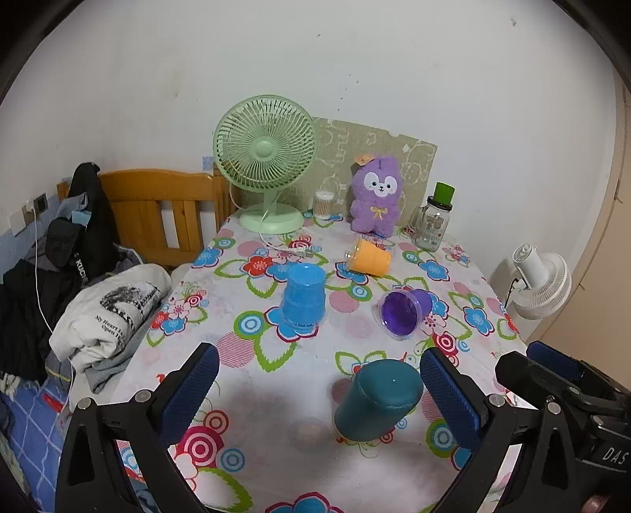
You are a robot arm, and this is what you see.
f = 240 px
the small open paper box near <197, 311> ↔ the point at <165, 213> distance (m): small open paper box not visible
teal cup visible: Y
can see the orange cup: Y
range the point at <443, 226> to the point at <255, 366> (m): 0.556
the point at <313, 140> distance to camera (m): 0.442
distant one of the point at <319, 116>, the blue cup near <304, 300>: point at <319, 116>
